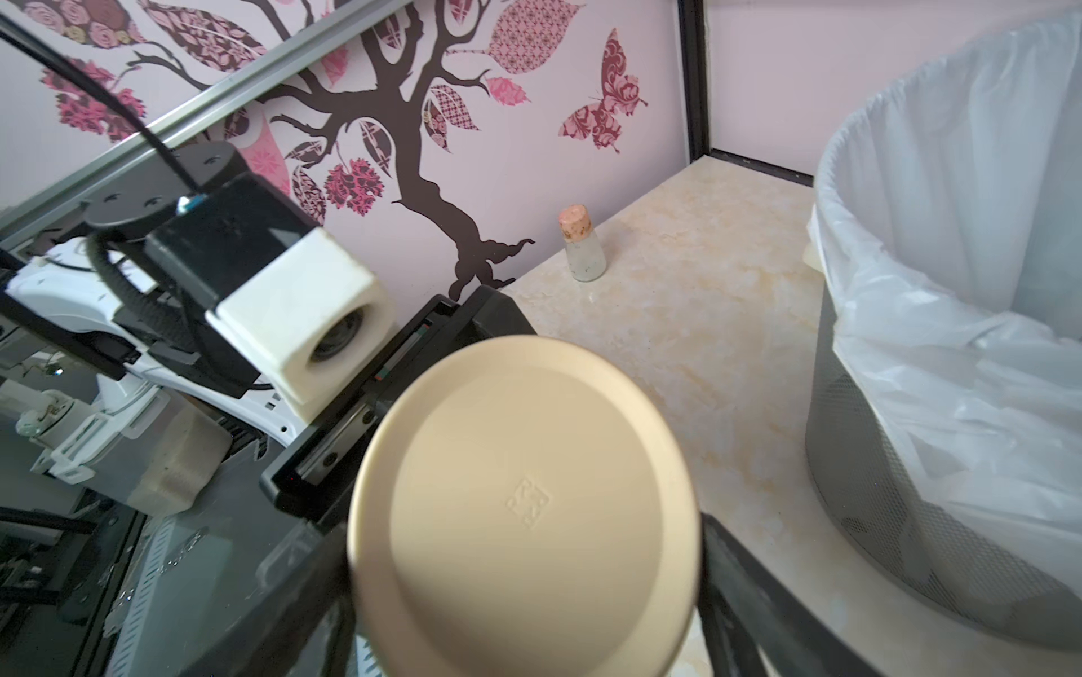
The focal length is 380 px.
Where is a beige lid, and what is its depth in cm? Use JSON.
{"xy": [524, 511], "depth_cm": 9.4}
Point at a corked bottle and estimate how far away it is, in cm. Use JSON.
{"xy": [588, 264], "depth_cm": 63.4}
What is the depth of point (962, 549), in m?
0.21
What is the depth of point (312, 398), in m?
0.10
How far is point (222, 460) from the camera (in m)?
0.71
